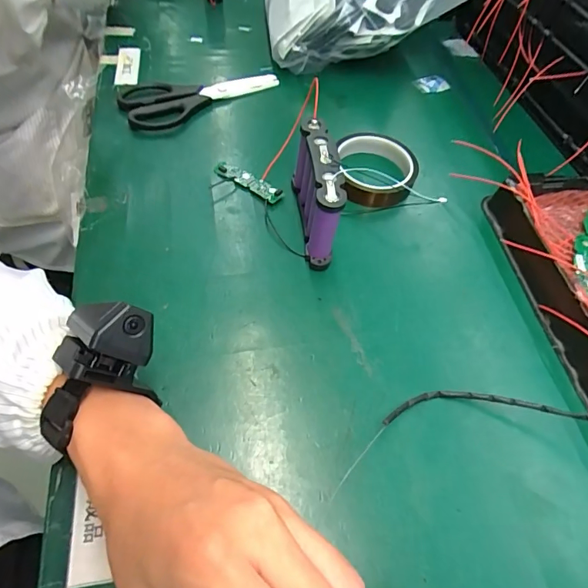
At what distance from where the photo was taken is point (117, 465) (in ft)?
0.70

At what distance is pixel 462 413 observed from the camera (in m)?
0.33

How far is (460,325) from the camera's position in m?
0.38

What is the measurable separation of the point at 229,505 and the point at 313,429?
0.479ft

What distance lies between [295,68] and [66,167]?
1.114ft

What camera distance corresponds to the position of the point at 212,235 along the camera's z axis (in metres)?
0.41

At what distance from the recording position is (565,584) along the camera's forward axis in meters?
0.28

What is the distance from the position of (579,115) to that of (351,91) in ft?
0.94

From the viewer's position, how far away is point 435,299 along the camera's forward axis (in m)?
0.39

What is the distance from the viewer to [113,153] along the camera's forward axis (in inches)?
18.23

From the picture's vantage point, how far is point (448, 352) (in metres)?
0.36

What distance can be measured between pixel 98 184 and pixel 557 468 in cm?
47.1

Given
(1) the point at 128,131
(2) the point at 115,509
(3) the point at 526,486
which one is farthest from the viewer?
(1) the point at 128,131

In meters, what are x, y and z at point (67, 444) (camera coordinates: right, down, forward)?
(-0.122, 0.081, 0.230)

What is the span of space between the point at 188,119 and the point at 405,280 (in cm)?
31.1

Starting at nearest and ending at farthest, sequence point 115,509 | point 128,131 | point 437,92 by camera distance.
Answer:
point 115,509 < point 128,131 < point 437,92

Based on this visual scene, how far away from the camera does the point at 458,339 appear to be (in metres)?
0.37

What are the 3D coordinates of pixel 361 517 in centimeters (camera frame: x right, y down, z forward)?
(4.5, 14.8, 28.3)

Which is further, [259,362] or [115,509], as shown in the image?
[259,362]

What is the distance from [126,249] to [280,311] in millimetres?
151

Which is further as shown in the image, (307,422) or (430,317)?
(430,317)

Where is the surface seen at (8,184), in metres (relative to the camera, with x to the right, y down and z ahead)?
(-0.465, -0.178, 0.696)

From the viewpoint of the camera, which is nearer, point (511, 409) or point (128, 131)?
point (511, 409)
